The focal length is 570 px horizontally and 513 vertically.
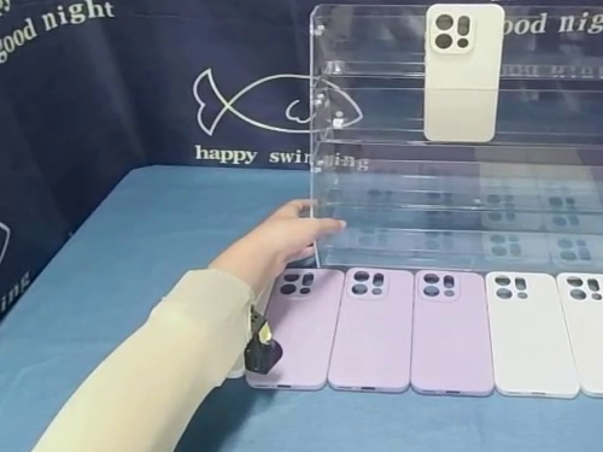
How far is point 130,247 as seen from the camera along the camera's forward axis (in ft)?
2.439

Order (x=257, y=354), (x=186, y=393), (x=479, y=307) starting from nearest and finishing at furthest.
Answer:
(x=186, y=393) → (x=257, y=354) → (x=479, y=307)

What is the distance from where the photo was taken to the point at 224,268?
50.8 cm

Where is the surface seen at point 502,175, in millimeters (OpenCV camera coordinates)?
(271, -74, 733)

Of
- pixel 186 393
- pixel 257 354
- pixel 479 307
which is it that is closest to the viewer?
pixel 186 393

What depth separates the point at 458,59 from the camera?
1.743ft

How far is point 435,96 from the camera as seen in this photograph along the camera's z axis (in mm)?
559

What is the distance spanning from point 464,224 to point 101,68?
0.524m

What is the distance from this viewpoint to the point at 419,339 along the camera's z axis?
0.557 metres

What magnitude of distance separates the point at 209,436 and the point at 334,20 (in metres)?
0.640

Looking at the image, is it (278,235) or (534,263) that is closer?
(278,235)

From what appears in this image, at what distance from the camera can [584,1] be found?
1.867 feet

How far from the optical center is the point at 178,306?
0.458 meters

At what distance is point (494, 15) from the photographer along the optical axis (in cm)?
50.4

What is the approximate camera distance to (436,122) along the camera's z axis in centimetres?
57.2

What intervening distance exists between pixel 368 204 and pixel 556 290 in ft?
0.833

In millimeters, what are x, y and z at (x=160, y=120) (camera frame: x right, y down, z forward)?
(-198, -168, 834)

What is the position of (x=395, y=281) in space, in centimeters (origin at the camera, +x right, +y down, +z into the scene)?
(10.3, 6.7, 61.9)

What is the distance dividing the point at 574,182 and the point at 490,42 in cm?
29.0

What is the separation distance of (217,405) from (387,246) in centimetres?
25.5

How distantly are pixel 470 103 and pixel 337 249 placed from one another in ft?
0.797
